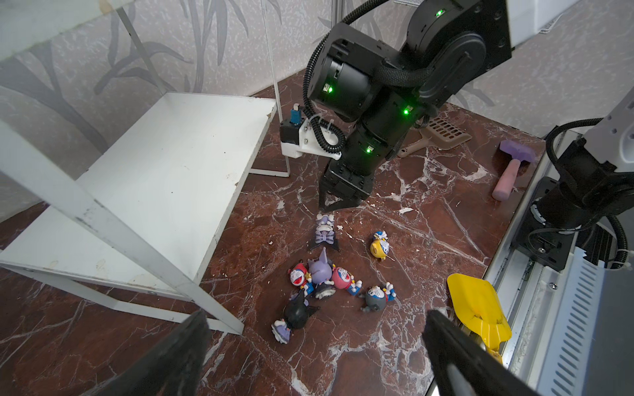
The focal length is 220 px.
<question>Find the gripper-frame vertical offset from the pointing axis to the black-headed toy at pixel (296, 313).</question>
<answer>6.9 inches down</answer>
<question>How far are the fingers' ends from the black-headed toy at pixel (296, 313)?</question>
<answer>8.8 inches</answer>
